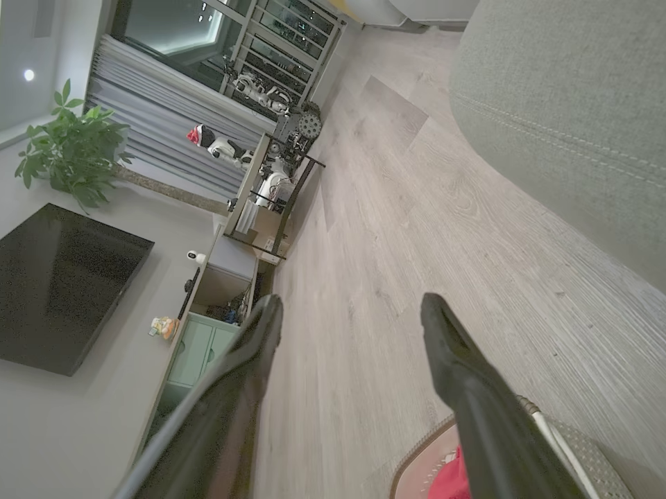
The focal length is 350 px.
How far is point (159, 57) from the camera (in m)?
3.605
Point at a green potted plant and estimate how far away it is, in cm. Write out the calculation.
Pixel: (72, 150)
Edges: (31, 124), (116, 168)
Size in pixels = √((116 - 31)² + (168 - 124)²) = 96 px
Physical size ≈ 85.0 cm
Distance = focal length × physical size / size in pixels = 350 × 85.0 / 96 = 309.9 cm
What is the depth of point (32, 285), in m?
2.008
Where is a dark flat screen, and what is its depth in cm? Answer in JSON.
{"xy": [30, 284], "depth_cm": 200.0}
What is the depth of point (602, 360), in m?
0.483
